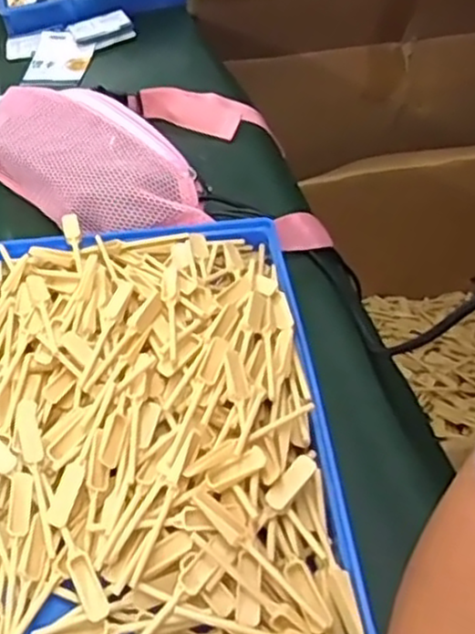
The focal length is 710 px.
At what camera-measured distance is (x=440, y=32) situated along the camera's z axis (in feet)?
3.460

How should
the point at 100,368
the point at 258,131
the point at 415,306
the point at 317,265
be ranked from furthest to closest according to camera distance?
1. the point at 415,306
2. the point at 258,131
3. the point at 317,265
4. the point at 100,368

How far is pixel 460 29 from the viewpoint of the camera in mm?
1048

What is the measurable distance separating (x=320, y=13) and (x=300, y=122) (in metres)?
0.179

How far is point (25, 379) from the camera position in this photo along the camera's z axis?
1.542 feet

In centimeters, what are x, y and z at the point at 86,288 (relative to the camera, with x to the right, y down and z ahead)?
(-10.8, -2.0, 49.6)

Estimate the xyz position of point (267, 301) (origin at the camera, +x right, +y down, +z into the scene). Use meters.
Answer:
(0.020, -0.012, 0.506)

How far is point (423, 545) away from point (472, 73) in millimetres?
914

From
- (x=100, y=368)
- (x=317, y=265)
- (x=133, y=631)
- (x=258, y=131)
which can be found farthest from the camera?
(x=258, y=131)

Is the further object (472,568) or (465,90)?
(465,90)

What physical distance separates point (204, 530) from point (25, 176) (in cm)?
37.7

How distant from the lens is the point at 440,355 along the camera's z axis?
1003 millimetres

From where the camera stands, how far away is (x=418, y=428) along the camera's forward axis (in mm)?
496

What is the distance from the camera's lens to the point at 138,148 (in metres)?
0.606

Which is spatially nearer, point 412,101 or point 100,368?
point 100,368

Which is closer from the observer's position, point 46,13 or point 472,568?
point 472,568

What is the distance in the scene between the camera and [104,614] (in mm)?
392

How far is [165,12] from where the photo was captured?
900 millimetres

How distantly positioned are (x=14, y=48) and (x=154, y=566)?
0.690 m

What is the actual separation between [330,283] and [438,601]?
27.2cm

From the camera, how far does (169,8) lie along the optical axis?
90.0 centimetres

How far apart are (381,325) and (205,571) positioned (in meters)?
0.684

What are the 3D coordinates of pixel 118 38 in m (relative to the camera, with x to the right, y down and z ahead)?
(-0.149, -0.350, 0.846)
